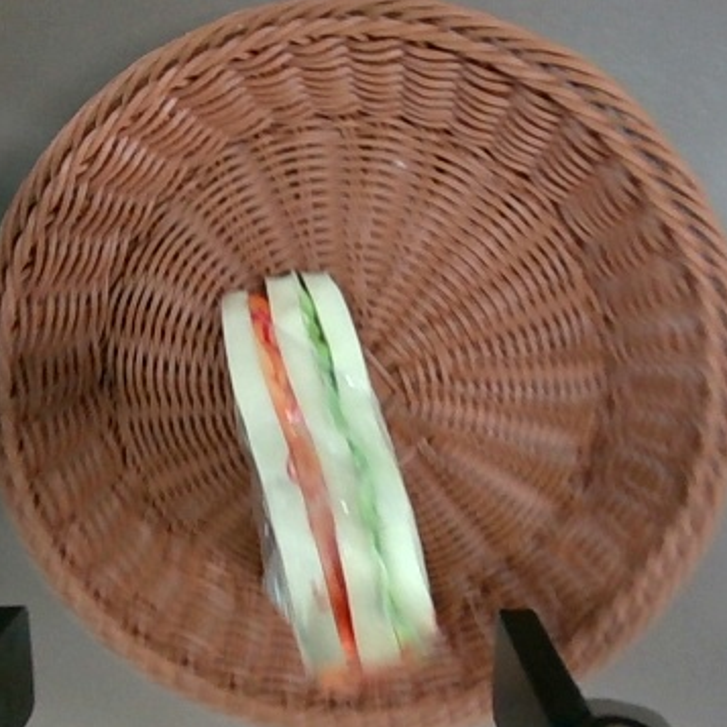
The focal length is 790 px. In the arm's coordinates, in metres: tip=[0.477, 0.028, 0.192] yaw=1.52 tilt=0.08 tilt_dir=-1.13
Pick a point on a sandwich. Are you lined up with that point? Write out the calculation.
Sandwich: at (343, 544)
Going straight down, the gripper lands at: (314, 446)
Offset right in the picture ≈ 0.010 m
Offset up in the picture ≈ -0.028 m
Picture right, in the arm's axes = (cos(yaw), sin(yaw)) = (cos(1.52), sin(1.52)) = (0.051, 0.999)
Picture up, in the arm's axes = (-sin(yaw), cos(yaw)) = (-0.999, 0.051)
Move = offset right · picture right + offset up · picture up = 0.010 · (0.051, 0.999) + (-0.028) · (-0.999, 0.051) = (0.028, 0.009) m
Target = tip + move = (0.477, 0.028) + (0.028, 0.009) = (0.505, 0.037) m
Distance to move = √(0.028² + 0.009²) = 0.029 m
Lined up (within 0.02 m)? 0.029 ≥ 0.02, so no
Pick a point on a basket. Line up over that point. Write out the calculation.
Basket: at (522, 245)
Going straight down, the gripper lands at: (314, 446)
Offset right in the picture ≈ 0.082 m
Offset up in the picture ≈ 0.066 m
Picture right, in the arm's axes = (cos(yaw), sin(yaw)) = (cos(1.52), sin(1.52)) = (0.051, 0.999)
Picture up, in the arm's axes = (-sin(yaw), cos(yaw)) = (-0.999, 0.051)
Move = offset right · picture right + offset up · picture up = 0.082 · (0.051, 0.999) + 0.066 · (-0.999, 0.051) = (-0.062, 0.085) m
Target = tip + move = (0.477, 0.028) + (-0.062, 0.085) = (0.415, 0.113) m
Distance to move = √((-0.062)² + 0.085²) = 0.105 m
Lined up already (within 0.02 m)? 0.105 ≥ 0.02, so no
